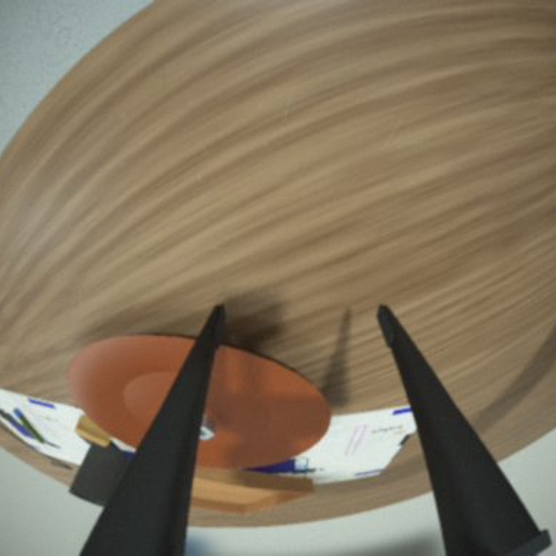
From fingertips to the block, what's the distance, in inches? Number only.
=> 11.3
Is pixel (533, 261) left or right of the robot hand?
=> right
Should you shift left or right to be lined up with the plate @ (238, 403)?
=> left
